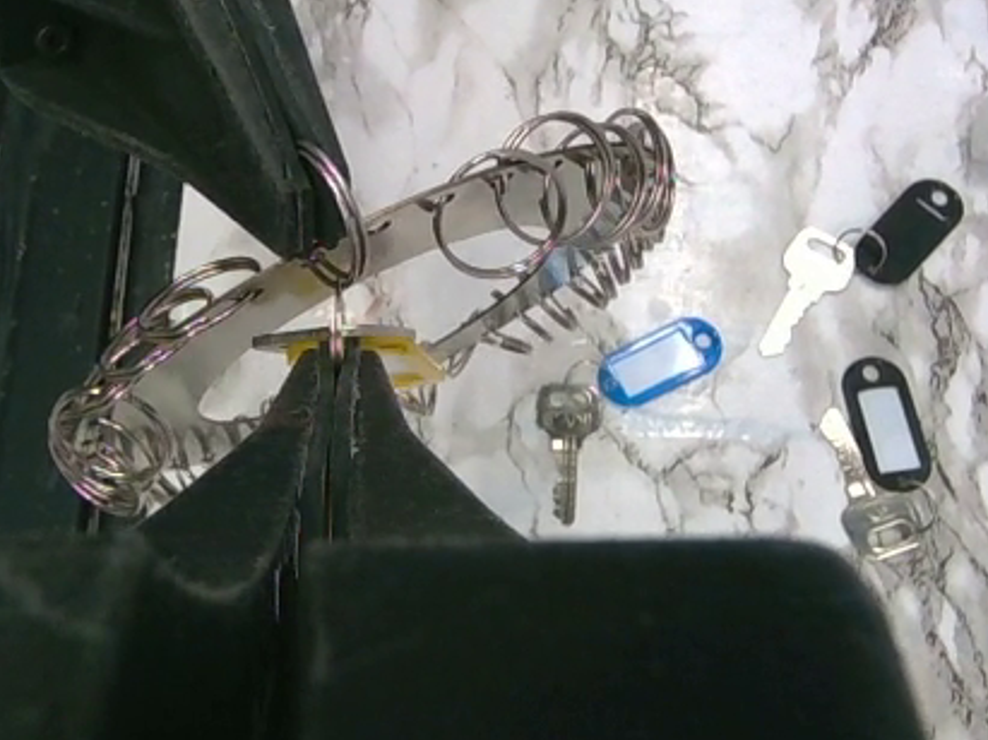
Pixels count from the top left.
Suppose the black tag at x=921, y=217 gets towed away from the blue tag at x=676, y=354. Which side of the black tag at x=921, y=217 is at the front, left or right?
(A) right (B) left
(A) right
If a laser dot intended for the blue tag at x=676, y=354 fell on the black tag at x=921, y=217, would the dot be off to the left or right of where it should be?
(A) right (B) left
(A) right
